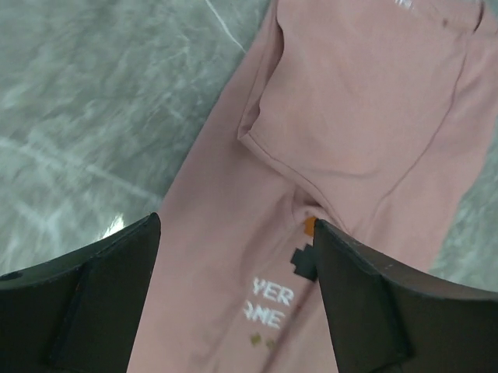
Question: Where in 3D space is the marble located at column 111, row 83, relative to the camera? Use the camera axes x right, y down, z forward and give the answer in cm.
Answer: (-9.8, -7.5, 21.6)

